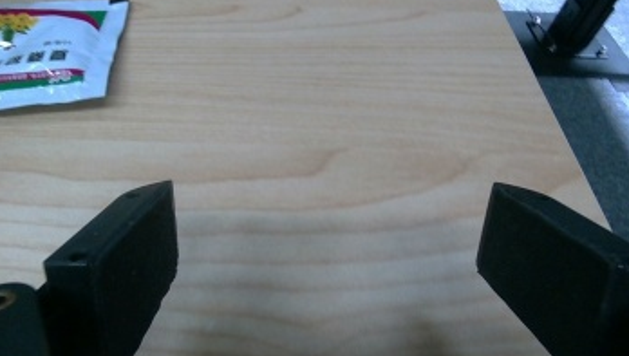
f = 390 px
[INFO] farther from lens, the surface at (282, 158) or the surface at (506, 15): the surface at (506, 15)
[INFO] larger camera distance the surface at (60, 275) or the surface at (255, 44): the surface at (255, 44)
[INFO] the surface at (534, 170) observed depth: 15.3 centimetres
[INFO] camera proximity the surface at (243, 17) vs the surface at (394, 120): the surface at (394, 120)
